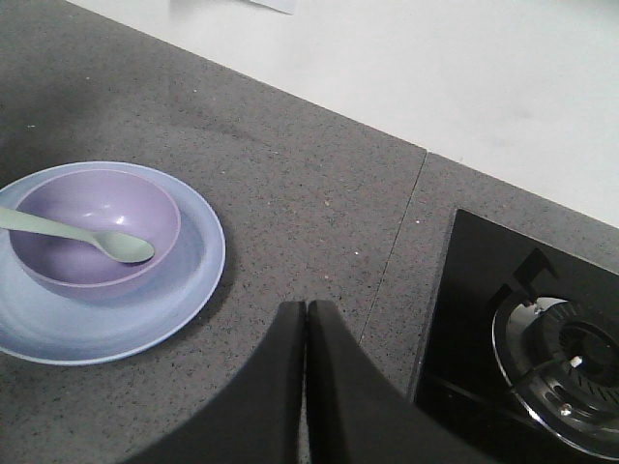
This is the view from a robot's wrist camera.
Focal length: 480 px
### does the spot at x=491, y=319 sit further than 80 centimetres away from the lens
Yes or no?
no

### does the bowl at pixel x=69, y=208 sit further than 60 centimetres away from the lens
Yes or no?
no

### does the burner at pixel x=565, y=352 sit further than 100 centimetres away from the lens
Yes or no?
no

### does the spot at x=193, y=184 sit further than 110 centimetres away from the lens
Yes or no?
no

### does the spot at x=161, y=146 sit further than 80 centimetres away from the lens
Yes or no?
no

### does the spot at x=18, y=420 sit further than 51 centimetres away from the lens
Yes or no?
no

